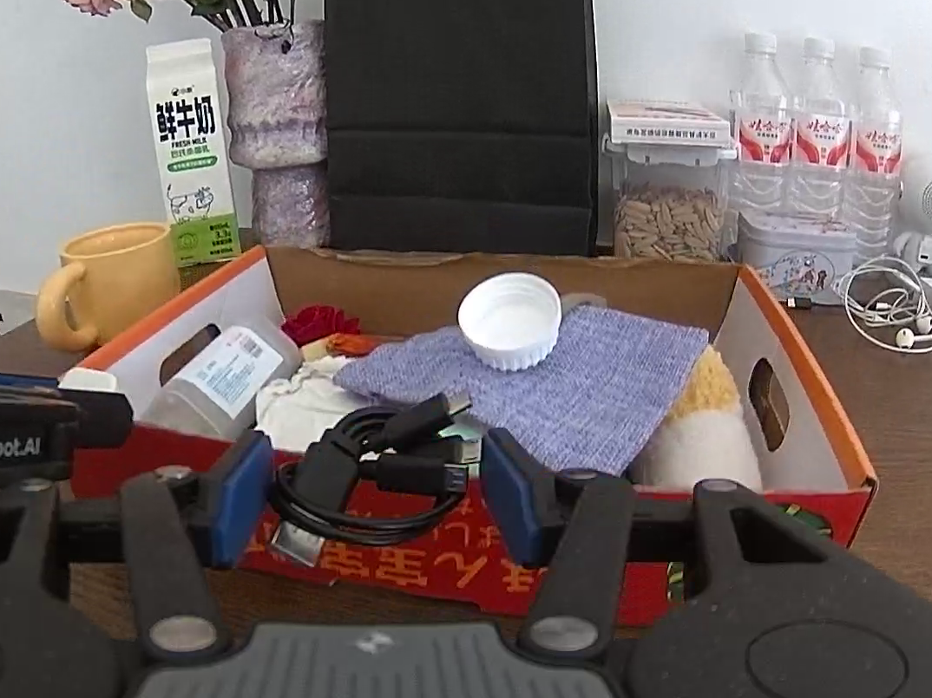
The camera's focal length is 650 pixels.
### Imagine someone sliding the open orange cardboard box seen at 810,361 over to the white jar lid seen at 508,319. Right or left, in the image?
(a) left (b) right
(a)

### Which way must the purple knitted cloth seen at 541,382 move to reach the open orange cardboard box seen at 810,361, left or right?
(a) left (b) right
(b)

### Based on the image, is the white jar lid seen at 508,319 less than 2 centimetres across?
(a) Yes (b) No
(b)

